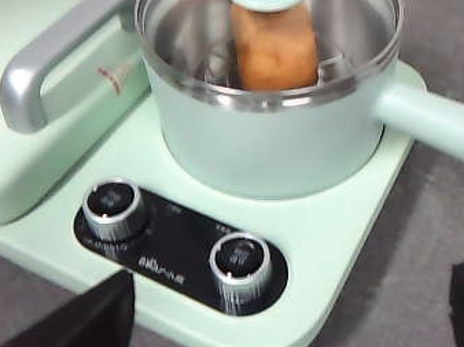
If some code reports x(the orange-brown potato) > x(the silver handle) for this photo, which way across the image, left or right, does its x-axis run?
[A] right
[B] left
[A] right
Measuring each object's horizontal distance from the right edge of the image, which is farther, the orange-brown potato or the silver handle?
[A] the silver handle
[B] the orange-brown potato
[A] the silver handle
